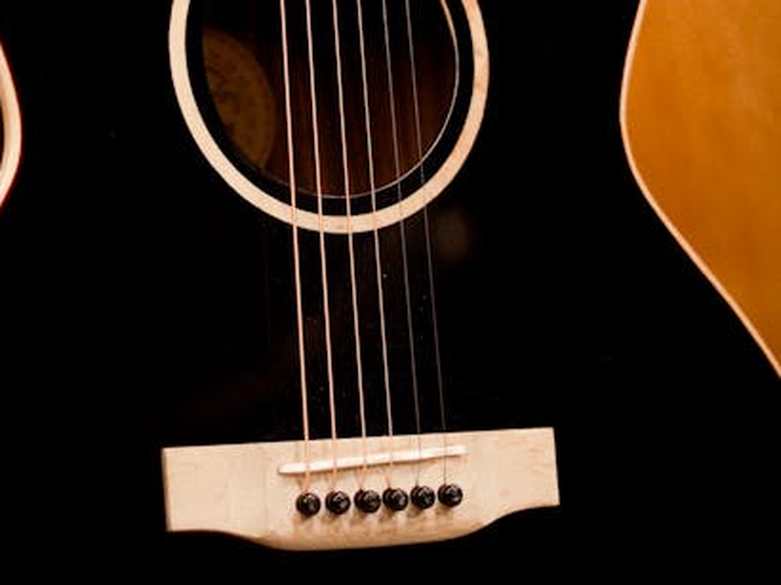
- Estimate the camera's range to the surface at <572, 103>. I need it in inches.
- 39.8 inches
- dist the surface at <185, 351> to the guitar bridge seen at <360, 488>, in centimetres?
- 8.8 centimetres
